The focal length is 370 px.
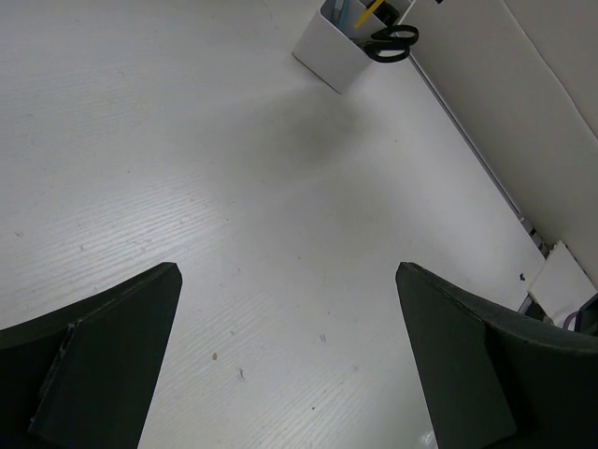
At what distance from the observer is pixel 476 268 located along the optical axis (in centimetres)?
52.3

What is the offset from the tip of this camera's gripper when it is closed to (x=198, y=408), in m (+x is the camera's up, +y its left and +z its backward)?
(-0.122, 0.074, -0.131)

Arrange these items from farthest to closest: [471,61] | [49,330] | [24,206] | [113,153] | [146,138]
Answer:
[471,61]
[146,138]
[113,153]
[24,206]
[49,330]

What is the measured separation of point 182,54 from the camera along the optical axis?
0.405 meters

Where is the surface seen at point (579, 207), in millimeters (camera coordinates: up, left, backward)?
(40, -487, -633)

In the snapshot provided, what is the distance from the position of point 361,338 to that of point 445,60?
1.855 ft

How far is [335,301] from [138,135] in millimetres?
253

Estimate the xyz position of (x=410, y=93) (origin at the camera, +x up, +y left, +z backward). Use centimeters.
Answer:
(23.2, -18.5, -61.9)

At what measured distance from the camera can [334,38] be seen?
45.4 centimetres

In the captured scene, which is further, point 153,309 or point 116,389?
point 153,309

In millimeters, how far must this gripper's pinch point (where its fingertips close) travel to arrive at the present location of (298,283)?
221

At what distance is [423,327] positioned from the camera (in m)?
0.119

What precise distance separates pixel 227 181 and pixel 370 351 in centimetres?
22.9

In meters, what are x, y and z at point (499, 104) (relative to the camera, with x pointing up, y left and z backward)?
(0.225, -0.355, -0.651)

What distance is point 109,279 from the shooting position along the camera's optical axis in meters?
0.284

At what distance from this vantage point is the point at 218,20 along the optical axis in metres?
0.454

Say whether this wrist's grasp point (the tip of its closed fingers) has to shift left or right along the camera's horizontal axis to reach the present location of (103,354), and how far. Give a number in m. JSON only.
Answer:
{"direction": "left", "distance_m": 0.045}

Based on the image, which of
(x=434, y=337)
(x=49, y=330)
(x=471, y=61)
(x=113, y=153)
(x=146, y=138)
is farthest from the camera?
(x=471, y=61)

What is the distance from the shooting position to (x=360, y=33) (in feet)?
1.553

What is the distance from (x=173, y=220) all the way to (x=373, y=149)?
0.300m

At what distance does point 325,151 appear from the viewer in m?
0.461

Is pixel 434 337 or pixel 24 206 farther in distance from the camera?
pixel 24 206

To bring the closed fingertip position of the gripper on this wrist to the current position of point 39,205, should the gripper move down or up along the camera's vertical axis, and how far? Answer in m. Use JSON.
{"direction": "up", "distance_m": 0.035}

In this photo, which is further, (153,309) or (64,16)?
(64,16)

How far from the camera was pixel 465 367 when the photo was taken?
0.089 metres

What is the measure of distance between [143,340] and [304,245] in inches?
10.95

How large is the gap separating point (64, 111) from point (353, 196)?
31.1cm
